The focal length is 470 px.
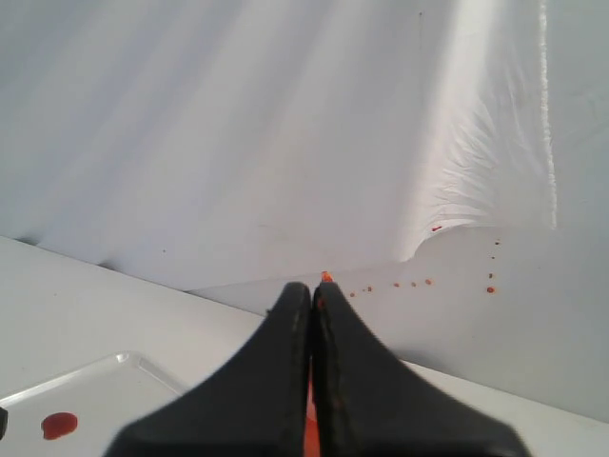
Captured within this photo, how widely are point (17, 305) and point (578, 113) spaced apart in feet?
2.633

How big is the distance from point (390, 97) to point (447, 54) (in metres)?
0.081

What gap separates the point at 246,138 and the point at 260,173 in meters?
0.055

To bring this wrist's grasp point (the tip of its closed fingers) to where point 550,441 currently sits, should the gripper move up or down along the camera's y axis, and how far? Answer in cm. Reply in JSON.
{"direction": "down", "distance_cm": 24.0}

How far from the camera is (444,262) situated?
2.100ft

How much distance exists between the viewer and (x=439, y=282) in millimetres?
650

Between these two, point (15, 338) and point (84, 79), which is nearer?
point (15, 338)

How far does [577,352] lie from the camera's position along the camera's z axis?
0.603 m

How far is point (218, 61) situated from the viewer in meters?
0.684

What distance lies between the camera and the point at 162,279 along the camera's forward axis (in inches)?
32.65

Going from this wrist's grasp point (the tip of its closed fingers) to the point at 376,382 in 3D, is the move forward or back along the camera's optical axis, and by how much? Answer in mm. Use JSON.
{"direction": "back", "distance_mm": 49}

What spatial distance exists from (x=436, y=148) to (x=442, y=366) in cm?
32.2

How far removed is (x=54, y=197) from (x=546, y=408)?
87.2cm

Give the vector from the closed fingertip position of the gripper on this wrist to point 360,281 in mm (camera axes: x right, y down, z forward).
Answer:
(80, 72, 567)

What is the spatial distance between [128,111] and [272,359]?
2.510ft

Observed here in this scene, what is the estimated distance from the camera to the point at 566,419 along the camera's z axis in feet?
1.985

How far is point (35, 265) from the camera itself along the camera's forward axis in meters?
0.856

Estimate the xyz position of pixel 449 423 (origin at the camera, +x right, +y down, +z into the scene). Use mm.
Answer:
(18, 26, 57)

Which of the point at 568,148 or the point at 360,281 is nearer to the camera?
the point at 568,148

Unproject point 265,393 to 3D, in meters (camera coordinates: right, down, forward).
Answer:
(-0.006, 0.026, 0.067)

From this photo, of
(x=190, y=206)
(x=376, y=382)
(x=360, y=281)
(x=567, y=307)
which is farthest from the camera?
(x=190, y=206)

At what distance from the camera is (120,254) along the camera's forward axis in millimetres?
853

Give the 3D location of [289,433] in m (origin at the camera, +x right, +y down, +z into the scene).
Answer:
(-0.002, 0.026, 0.054)

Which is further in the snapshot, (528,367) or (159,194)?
(159,194)

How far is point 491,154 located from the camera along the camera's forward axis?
56.7 centimetres

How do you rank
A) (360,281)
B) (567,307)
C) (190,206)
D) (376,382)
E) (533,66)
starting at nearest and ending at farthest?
(376,382), (533,66), (567,307), (360,281), (190,206)

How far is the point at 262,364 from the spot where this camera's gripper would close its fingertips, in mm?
44
